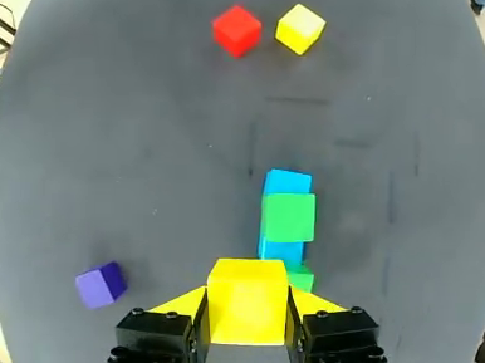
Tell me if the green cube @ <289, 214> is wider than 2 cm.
yes
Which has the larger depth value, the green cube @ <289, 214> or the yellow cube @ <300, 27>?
the yellow cube
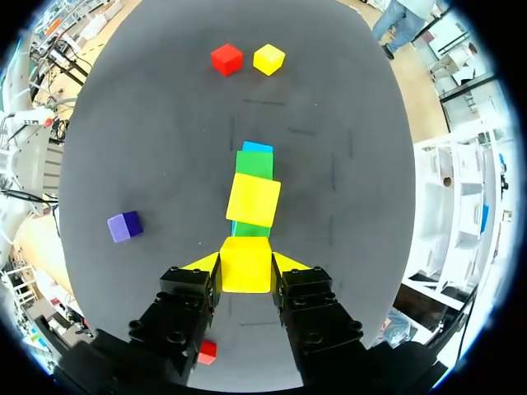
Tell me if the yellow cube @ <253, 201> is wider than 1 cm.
yes
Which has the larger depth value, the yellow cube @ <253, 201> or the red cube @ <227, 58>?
the red cube
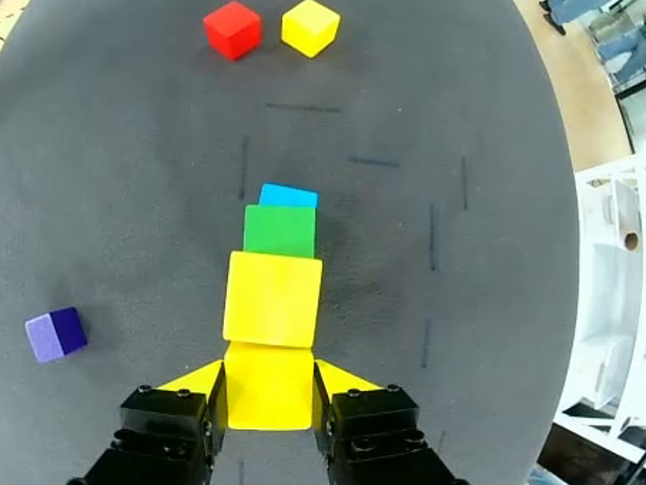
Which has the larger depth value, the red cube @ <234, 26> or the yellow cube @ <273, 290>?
the red cube
